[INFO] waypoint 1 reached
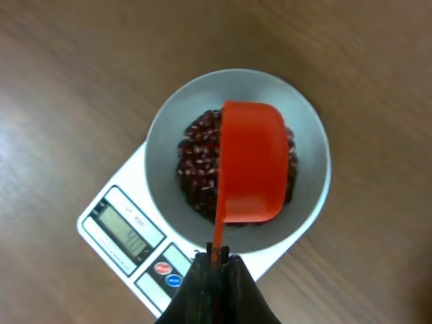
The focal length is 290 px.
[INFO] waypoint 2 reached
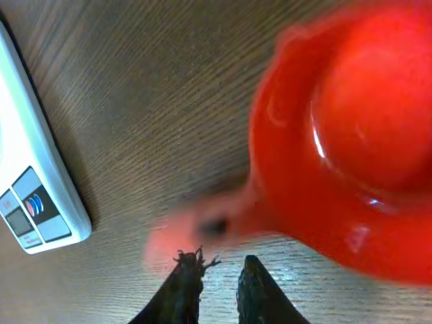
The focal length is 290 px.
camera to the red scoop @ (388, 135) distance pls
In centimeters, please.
About 7.8 centimetres from the camera.

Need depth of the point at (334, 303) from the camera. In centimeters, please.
That's 10.5 centimetres.

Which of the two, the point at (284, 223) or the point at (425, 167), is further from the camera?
That would be the point at (284, 223).

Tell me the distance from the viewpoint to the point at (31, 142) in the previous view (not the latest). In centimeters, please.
Roughly 30.6 centimetres from the viewpoint.

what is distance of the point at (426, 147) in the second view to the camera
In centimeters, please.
It's about 7.4 centimetres away.

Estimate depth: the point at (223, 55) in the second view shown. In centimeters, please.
10.7 centimetres or so.

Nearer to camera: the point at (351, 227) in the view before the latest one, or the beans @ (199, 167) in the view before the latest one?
Pretty sure it's the beans @ (199, 167) in the view before the latest one.

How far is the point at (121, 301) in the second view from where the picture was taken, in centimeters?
Somewhere near 22.1 centimetres.

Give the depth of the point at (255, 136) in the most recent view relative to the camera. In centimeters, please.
The point at (255, 136) in the most recent view sits about 10.1 centimetres away.

